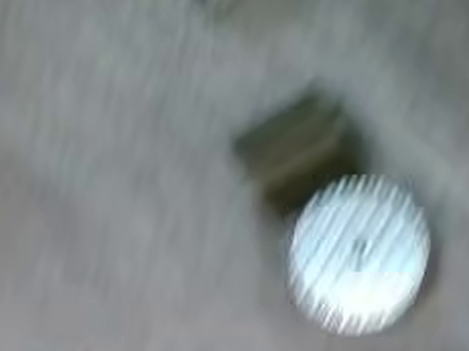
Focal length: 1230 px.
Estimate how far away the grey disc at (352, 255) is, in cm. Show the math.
Real size ≈ 5.1 cm
Opposite edges: (287, 255), (431, 255)
Size in pixels = 431 − 287 = 144 px
Distance from the camera = focal length × real size ÷ size in pixels = 1230 × 5.1 ÷ 144 = 43.6 cm
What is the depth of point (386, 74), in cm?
47.1
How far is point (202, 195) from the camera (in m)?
0.473
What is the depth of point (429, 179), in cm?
46.0
